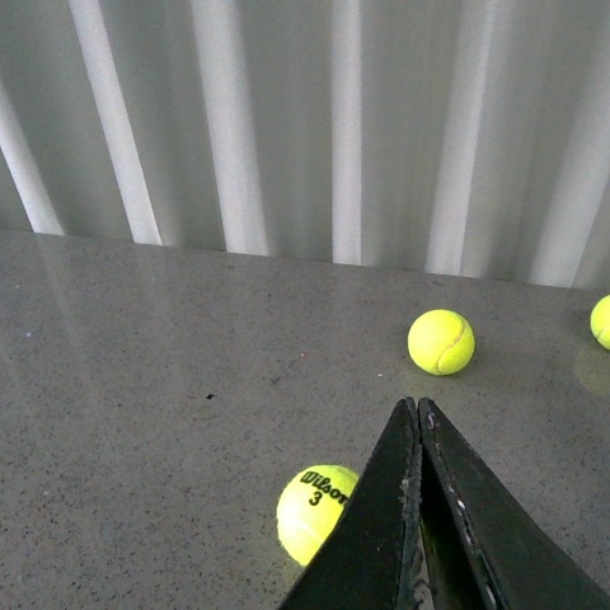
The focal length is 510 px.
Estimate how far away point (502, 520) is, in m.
0.067
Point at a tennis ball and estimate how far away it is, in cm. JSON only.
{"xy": [313, 501], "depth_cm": 33.0}
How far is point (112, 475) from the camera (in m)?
0.411
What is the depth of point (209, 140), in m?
0.663
